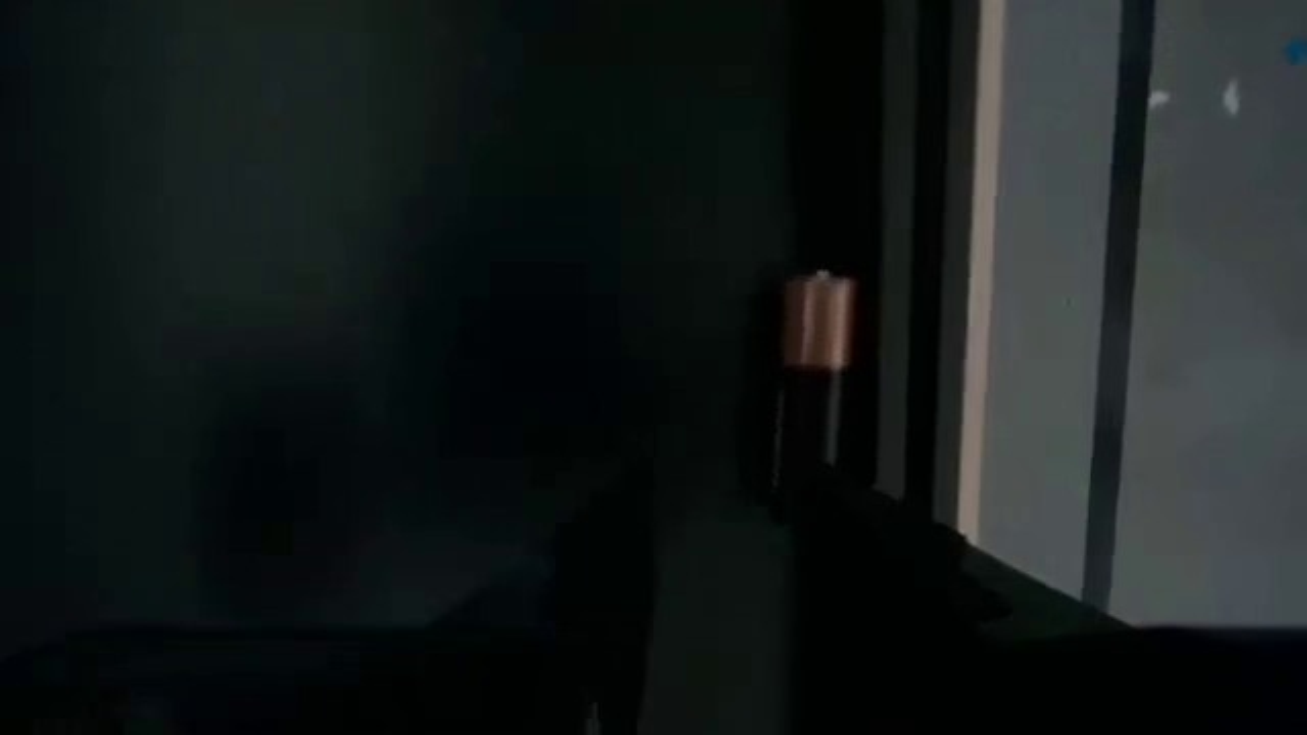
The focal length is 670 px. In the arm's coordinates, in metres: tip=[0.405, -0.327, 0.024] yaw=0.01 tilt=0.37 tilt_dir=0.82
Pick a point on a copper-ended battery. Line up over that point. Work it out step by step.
Copper-ended battery: pixel (815, 388)
Going straight down, the gripper lands at: (678, 450)
Error right in the image: about 0.022 m
Error up in the image: about 0.014 m
Image right, in the arm's axes = (cos(yaw), sin(yaw)) = (cos(0.01), sin(0.01)) = (1.000, 0.010)
Image up, in the arm's axes = (-sin(yaw), cos(yaw)) = (-0.010, 1.000)
Move = error right * image right + error up * image up = 0.022 * (1.000, 0.010) + 0.014 * (-0.010, 1.000) = (0.022, 0.014) m
Goal = tip + move = (0.405, -0.327) + (0.022, 0.014) = (0.427, -0.313) m
Distance to move = sqrt(0.022^2 + 0.014^2) = 0.026 m
Lined up already (within 0.02 m)? 0.026 >= 0.02, so no
